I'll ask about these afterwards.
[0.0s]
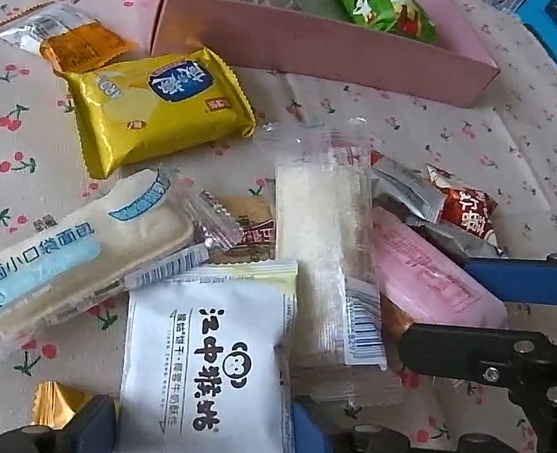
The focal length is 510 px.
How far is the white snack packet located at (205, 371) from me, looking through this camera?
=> The camera is 15 centimeters from the white snack packet located at (205, 371).
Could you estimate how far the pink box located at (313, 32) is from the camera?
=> I'd say 28 centimeters.
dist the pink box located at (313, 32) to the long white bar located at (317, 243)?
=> They're about 15 centimeters apart.
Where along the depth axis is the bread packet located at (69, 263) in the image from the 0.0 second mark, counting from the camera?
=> Roughly 16 centimeters.
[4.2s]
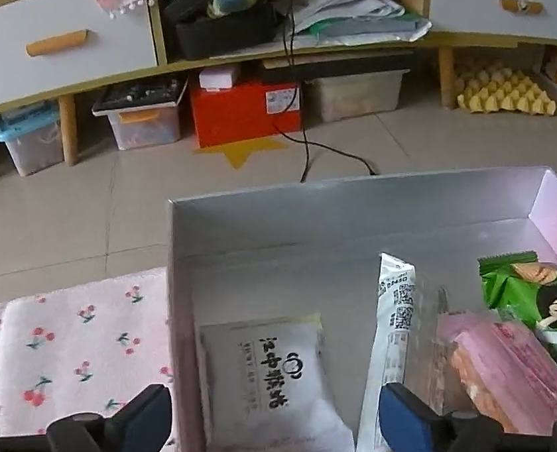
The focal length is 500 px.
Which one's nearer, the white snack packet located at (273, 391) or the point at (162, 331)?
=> The white snack packet located at (273, 391) is in front.
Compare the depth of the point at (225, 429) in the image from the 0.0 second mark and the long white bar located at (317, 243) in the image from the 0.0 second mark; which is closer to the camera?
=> That would be the point at (225, 429) in the image from the 0.0 second mark.
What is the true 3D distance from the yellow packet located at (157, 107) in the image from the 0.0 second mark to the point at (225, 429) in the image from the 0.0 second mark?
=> It's about 15 centimeters.
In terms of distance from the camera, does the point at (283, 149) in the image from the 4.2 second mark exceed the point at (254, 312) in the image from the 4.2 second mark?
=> Yes.
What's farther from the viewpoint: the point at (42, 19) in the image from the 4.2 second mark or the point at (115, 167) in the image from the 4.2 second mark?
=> The point at (115, 167) in the image from the 4.2 second mark is farther.
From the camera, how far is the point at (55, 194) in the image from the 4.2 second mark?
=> Maybe 94 centimeters.
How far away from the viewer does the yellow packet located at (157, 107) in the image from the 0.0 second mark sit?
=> Its depth is about 22 centimeters.
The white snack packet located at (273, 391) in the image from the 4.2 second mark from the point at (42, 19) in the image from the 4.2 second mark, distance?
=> roughly 84 centimeters
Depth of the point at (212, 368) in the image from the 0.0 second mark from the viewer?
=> The point at (212, 368) in the image from the 0.0 second mark sits about 15 centimeters away.
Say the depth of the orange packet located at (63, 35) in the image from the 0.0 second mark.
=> That's 24 centimeters.
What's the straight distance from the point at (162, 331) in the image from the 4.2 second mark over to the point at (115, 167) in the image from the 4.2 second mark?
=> I'd say 81 centimeters.
